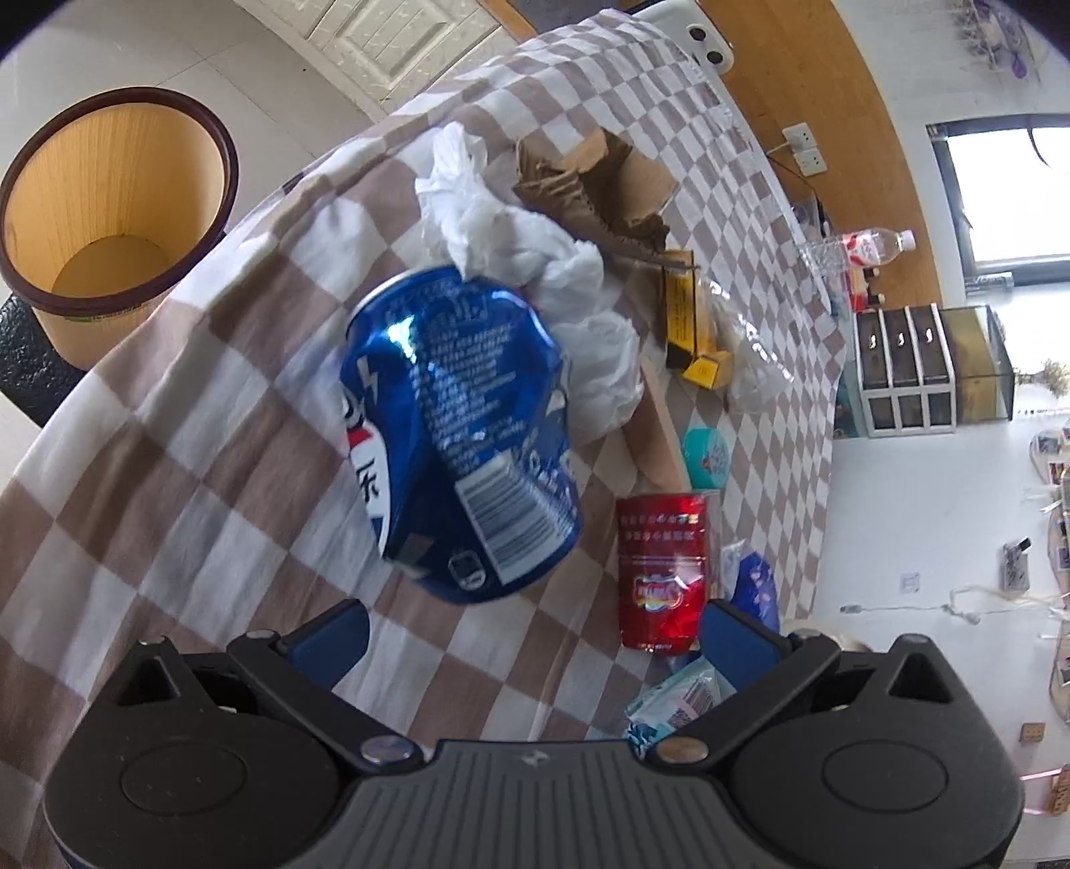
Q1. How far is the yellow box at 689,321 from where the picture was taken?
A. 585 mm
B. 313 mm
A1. B.

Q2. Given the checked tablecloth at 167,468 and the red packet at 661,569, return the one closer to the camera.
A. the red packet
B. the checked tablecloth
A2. B.

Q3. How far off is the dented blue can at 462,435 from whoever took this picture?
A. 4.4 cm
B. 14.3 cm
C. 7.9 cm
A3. B.

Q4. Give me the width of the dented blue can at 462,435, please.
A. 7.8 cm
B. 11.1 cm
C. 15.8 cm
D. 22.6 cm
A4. A.

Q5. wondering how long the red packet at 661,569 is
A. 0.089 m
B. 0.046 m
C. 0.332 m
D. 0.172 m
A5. A.

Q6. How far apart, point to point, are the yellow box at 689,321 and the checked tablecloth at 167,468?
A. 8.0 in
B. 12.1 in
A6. B.

